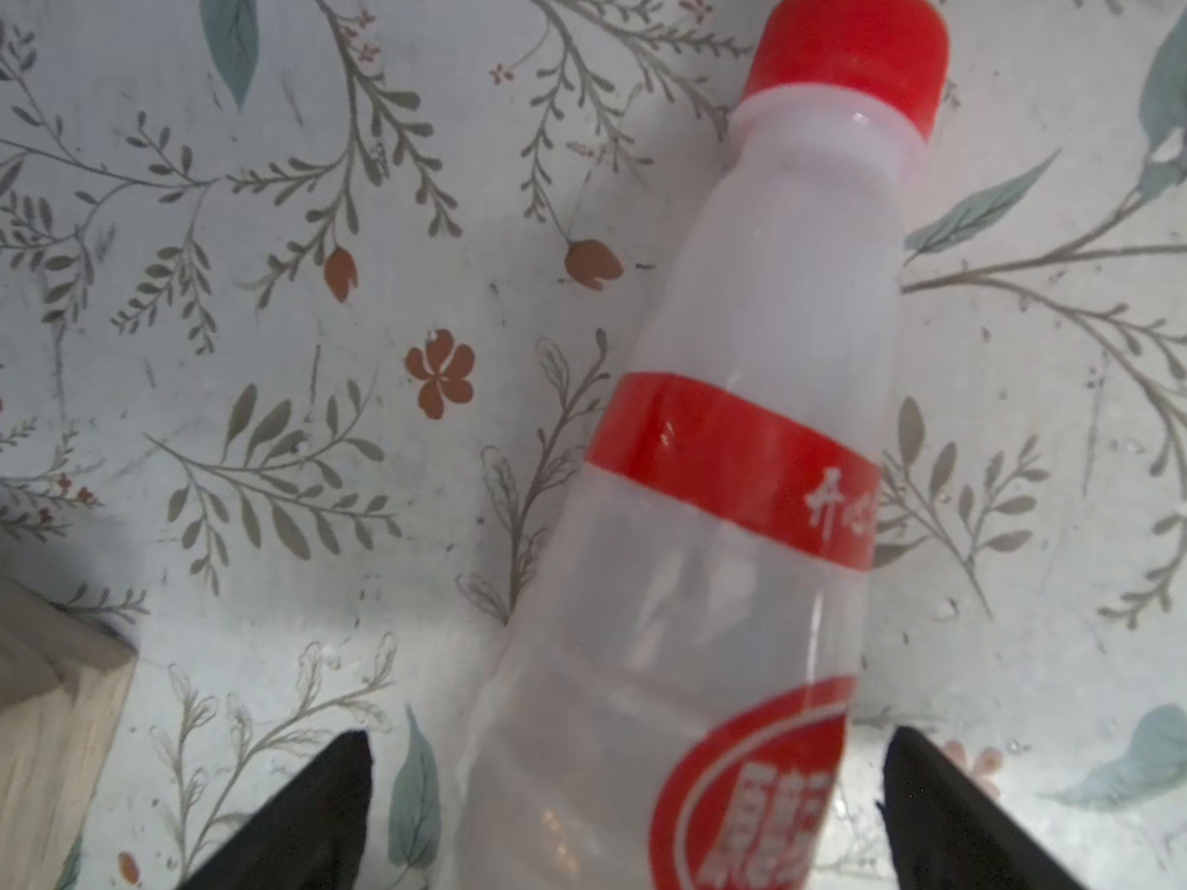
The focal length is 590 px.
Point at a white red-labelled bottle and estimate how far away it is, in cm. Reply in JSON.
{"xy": [660, 721], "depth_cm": 7.1}
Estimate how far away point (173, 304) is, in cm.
13.8
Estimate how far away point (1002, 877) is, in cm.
6.6
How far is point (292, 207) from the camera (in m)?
0.131
